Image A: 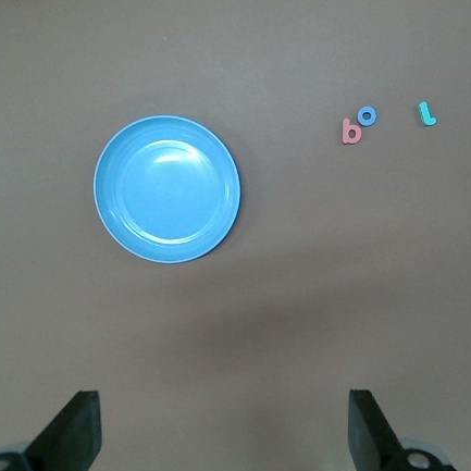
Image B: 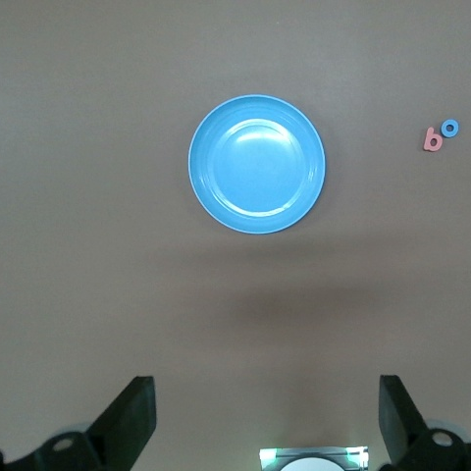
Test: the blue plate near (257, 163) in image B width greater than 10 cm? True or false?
true

